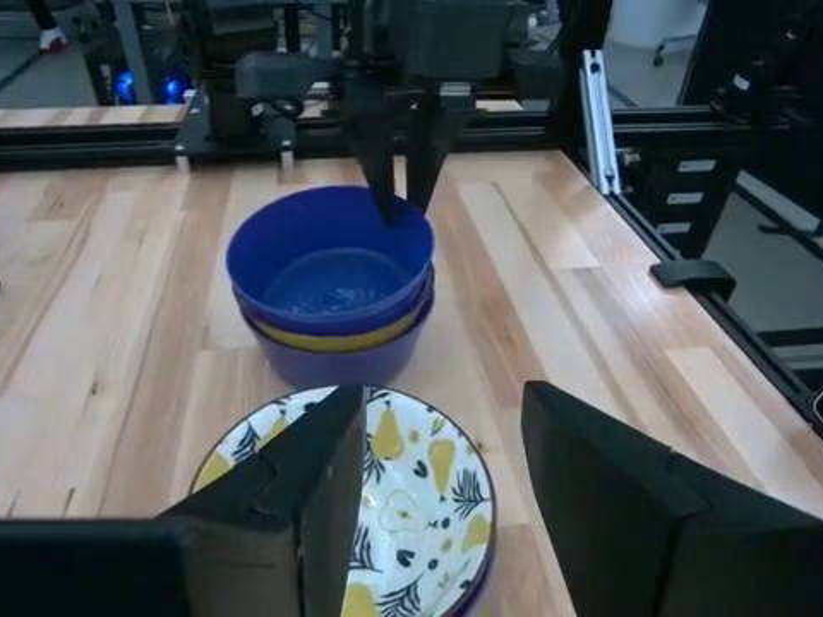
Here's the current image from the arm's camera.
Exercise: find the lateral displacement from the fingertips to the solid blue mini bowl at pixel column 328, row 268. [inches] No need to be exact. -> Just about 2 inches to the left.
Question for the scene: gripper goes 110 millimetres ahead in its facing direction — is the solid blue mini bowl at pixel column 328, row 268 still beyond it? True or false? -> true
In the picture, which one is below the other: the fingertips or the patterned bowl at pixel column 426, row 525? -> In the picture, the patterned bowl at pixel column 426, row 525 is below the fingertips.
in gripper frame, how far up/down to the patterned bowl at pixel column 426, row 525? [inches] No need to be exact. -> Move 5 inches down.
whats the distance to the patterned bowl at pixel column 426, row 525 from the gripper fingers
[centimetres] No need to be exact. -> 16 centimetres away.
